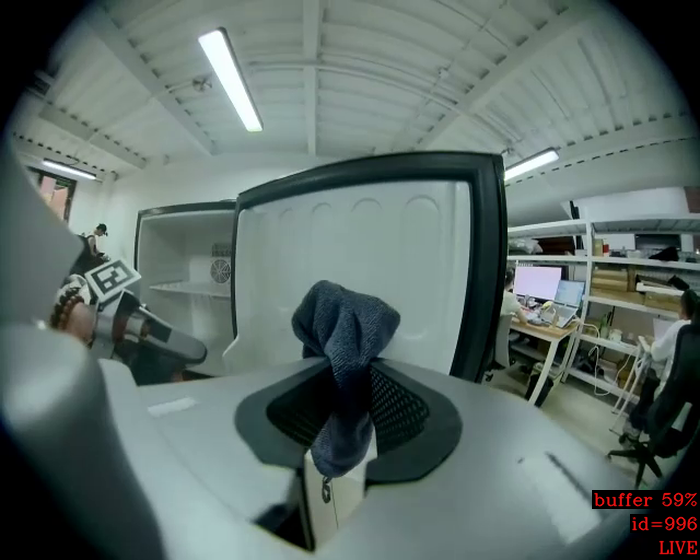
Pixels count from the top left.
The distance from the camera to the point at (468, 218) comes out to 13.3 cm.
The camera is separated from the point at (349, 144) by 213.0 cm.
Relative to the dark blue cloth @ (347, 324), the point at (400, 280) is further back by 6.7 cm.
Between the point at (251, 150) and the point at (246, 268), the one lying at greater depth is the point at (251, 150).
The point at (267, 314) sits 25.3 cm from the camera.
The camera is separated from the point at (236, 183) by 200.7 cm.
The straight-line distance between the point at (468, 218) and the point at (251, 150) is 327.6 cm.
